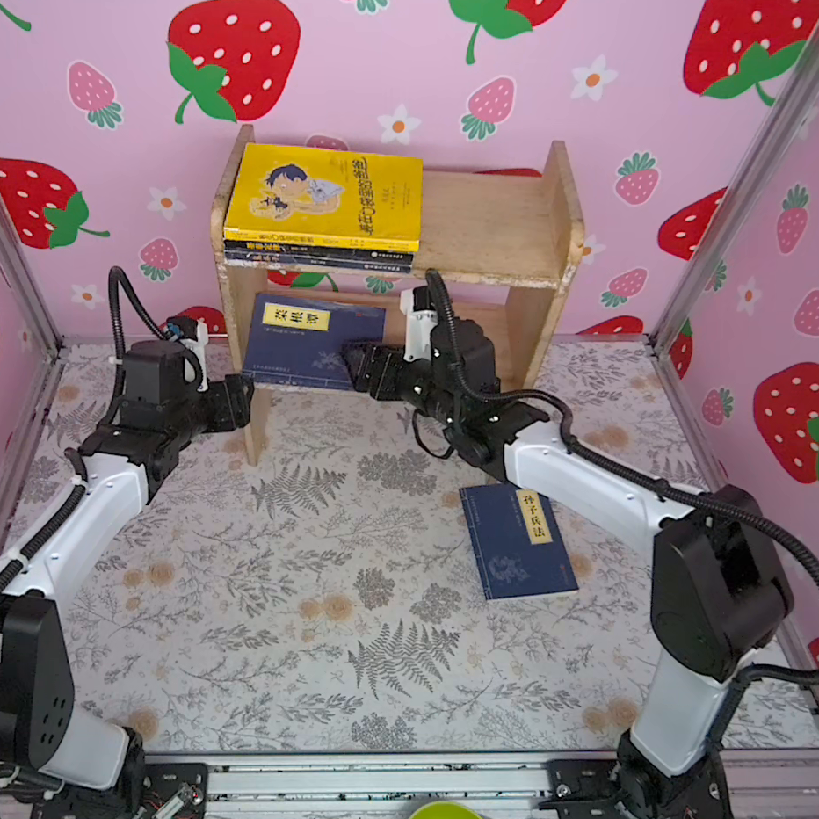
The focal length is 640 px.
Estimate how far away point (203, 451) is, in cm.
107.8
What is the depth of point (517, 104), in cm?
93.8
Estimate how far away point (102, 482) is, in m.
0.574
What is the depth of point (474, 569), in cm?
94.0
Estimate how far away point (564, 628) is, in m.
0.890
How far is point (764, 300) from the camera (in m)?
1.015
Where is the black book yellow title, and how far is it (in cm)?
(326, 257), 70.8 cm
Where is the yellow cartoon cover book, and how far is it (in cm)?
(306, 196), 72.2 cm
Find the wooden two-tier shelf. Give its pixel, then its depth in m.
(512, 230), 0.752 m
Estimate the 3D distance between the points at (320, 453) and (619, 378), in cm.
57.8
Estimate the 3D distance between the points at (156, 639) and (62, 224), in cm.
68.7
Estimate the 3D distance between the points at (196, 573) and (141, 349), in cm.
40.1
